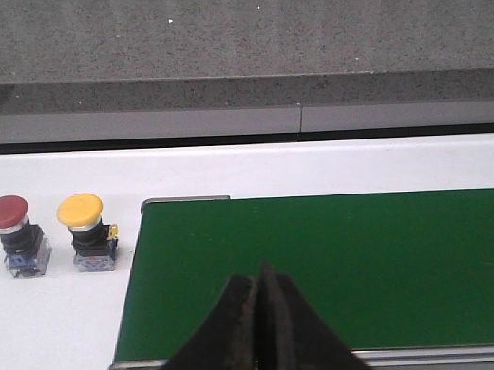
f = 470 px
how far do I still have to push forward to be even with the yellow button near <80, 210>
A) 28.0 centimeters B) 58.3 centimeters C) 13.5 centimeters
A
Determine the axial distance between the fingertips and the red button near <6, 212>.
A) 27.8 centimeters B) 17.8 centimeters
A
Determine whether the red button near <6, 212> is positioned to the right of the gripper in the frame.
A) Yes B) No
B
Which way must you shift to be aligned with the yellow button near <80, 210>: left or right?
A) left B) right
A
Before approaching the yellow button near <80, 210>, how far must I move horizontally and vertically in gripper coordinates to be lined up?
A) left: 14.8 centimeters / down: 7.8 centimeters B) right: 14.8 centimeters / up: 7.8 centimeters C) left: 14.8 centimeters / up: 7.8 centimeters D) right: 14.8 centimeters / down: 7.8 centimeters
A
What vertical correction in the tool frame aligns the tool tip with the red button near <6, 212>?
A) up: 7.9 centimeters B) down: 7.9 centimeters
B
